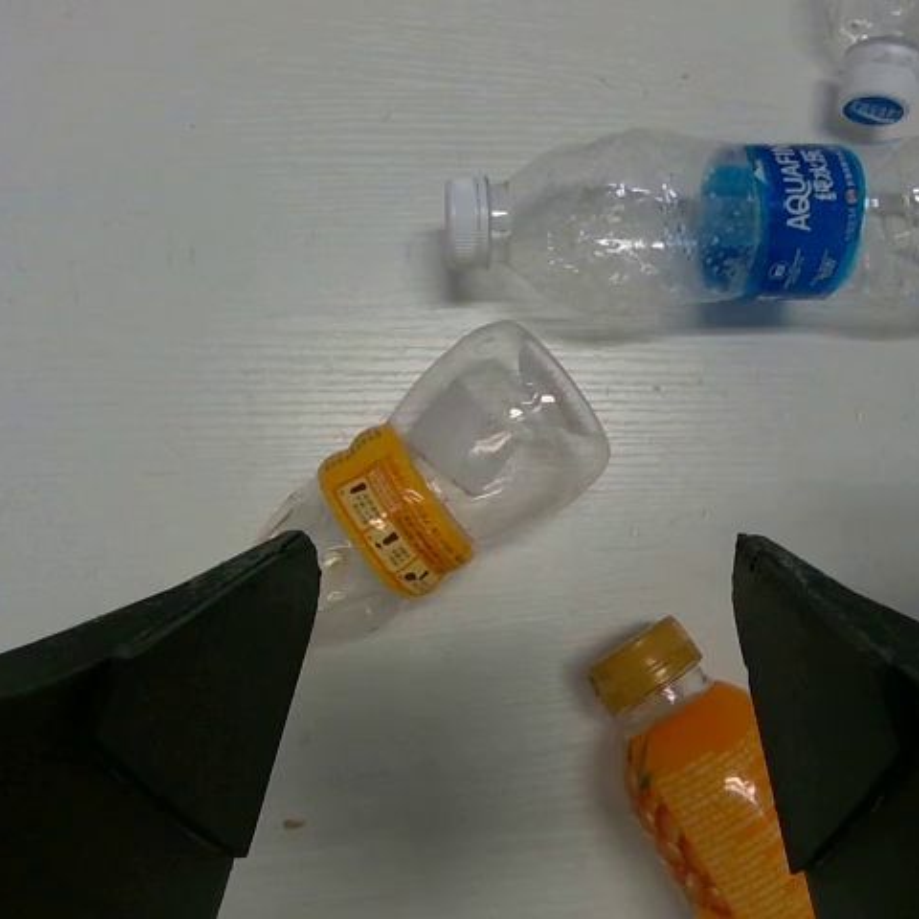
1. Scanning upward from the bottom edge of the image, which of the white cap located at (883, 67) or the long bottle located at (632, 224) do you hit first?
The long bottle
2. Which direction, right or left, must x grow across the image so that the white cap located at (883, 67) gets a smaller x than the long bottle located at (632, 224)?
Left
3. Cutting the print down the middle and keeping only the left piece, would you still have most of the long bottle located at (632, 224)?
No
